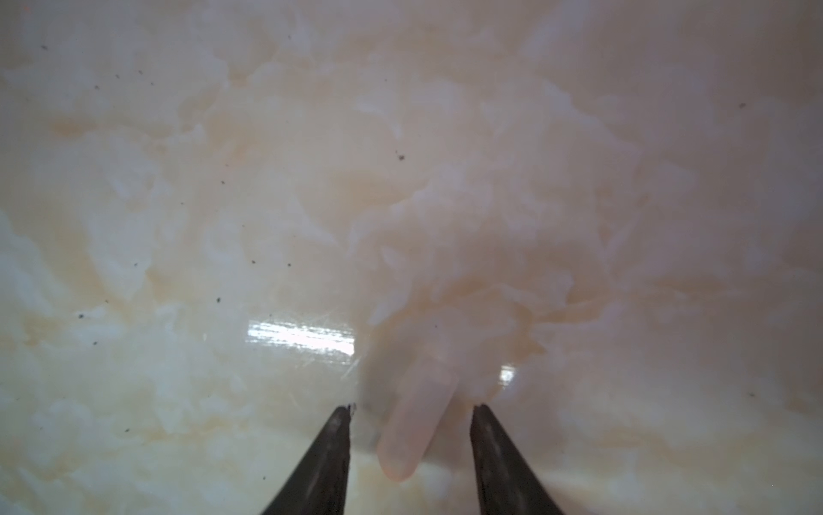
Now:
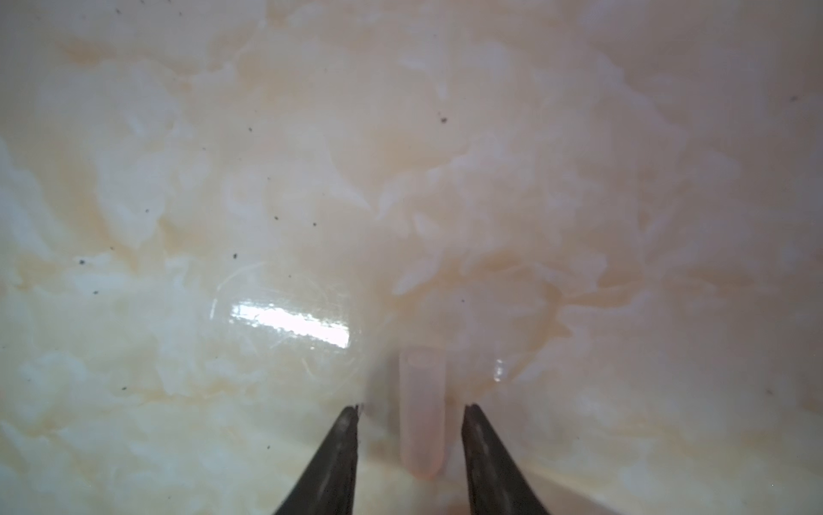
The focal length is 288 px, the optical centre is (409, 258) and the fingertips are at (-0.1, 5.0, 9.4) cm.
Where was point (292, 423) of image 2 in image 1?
[284, 453]
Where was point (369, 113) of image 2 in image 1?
[330, 158]
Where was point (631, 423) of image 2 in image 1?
[614, 434]
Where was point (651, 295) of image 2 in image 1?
[621, 307]
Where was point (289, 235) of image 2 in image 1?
[266, 276]
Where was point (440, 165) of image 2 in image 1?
[402, 199]
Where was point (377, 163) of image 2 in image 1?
[342, 203]
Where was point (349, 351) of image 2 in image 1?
[332, 382]
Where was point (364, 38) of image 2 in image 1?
[320, 89]
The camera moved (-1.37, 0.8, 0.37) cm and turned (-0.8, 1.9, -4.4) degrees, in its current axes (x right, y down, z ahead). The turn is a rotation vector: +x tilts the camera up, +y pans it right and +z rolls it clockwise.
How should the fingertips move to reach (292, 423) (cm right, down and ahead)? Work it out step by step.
Same point in image 1: (284, 453)
Lens distortion: small
With the camera's turn undone = (284, 453) rotated by (0.8, -1.9, 4.4) degrees = (259, 440)
Shift in x = 259 - 292 = -33 px
Pixels from centre = 259 - 409 = -150 px
Depth = (focal length * move right - pixels from centre * move ahead) / shift = (288 * (-1.37) - (-150) * 0.37) / (-33) = (-394.56 - (-55.5)) / (-33) = -339.06 / (-33) = 10.3 cm
Right of the camera: about -4.2 cm
Down from the camera: about 5.5 cm
Offset = (right, down, depth) - fingertips = (-4.2, 5.5, 10.3) - (-0.1, 5.0, 9.4) = (-4.1, 0.5, 0.9) cm
Would closing now pinch that exact spot? maybe
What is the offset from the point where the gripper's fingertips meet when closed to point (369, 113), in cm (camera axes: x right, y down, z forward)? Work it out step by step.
Same point in image 1: (330, 158)
Lens distortion: small
With the camera's turn undone = (330, 158) rotated by (0.8, -1.9, 4.4) degrees = (327, 146)
Shift in x = 327 - 369 = -42 px
Pixels from centre = 327 - 409 = -82 px
Depth = (focal length * move right - pixels from centre * move ahead) / shift = (288 * (-1.37) - (-82) * 0.37) / (-42) = (-394.56 - (-30.34)) / (-42) = -364.22 / (-42) = 8.7 cm
Right of the camera: about -1.2 cm
Down from the camera: about -4.1 cm
Offset = (right, down, depth) - fingertips = (-1.2, -4.1, 8.7) - (-0.1, 5.0, 9.4) = (-1.1, -9.1, -0.7) cm
Would closing now pinch that exact spot? no
